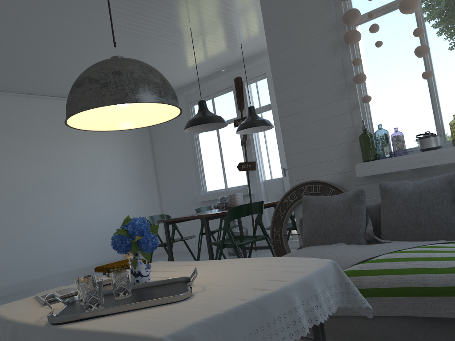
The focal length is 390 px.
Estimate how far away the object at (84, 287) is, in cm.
179.7
